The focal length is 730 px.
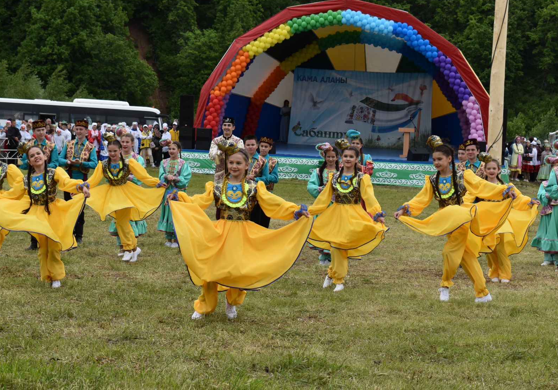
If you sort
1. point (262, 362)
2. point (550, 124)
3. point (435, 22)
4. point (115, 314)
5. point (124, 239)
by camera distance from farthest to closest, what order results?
1. point (435, 22)
2. point (550, 124)
3. point (124, 239)
4. point (115, 314)
5. point (262, 362)

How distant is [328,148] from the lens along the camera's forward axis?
9140 millimetres

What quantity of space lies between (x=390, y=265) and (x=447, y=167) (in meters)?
2.76

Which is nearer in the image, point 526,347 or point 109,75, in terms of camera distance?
point 526,347

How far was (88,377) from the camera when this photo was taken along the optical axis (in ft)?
15.7

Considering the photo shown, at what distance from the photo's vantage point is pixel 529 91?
53.0m

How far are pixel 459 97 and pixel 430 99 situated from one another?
6.72m

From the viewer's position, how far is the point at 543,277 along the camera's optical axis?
9.60 m

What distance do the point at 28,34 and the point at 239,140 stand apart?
141 feet

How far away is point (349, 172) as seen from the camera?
27.1 ft

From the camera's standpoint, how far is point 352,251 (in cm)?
827

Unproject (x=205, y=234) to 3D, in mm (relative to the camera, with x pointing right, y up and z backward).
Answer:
(-645, -351, -6448)

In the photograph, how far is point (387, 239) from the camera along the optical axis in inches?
489

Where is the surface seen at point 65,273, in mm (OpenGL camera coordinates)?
(-2429, -899, -8282)

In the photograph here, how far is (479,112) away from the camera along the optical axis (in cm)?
1975

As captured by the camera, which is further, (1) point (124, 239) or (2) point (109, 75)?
(2) point (109, 75)

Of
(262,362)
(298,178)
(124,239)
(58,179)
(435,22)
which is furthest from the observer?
(435,22)

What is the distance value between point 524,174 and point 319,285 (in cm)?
1958

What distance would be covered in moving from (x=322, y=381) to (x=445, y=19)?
2114 inches

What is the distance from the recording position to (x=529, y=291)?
27.7 ft

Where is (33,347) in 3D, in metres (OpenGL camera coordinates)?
(-1.85, -1.15, -5.49)

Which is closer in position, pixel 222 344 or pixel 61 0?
pixel 222 344

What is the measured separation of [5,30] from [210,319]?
2011 inches
